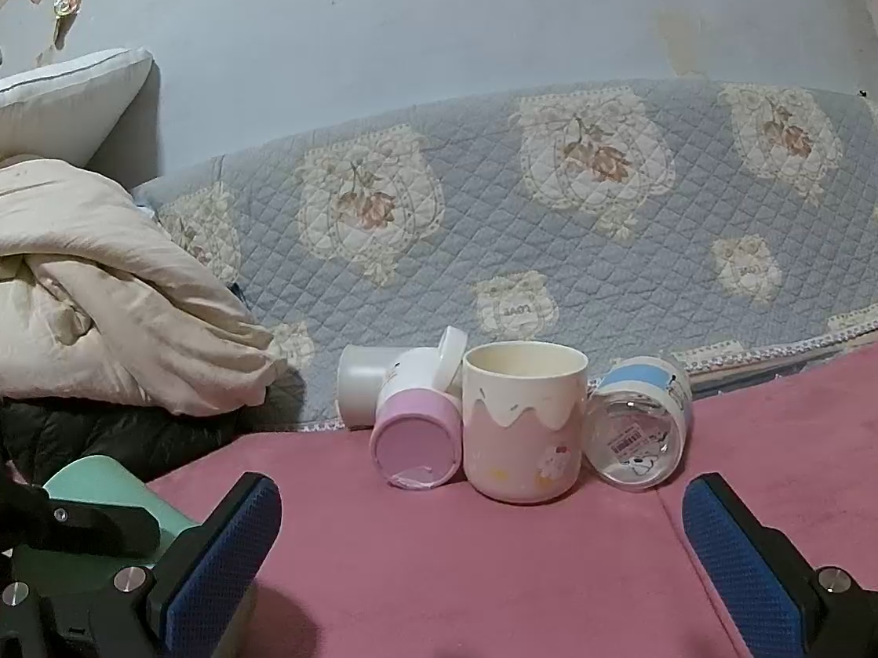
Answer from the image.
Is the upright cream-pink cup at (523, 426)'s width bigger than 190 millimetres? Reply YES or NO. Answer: NO
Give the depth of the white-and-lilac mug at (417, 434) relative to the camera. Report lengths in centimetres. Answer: Around 32.0 centimetres
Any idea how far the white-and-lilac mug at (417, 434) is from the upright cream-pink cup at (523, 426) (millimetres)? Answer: Around 77 millimetres
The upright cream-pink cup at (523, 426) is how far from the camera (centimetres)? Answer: Around 28.6 centimetres
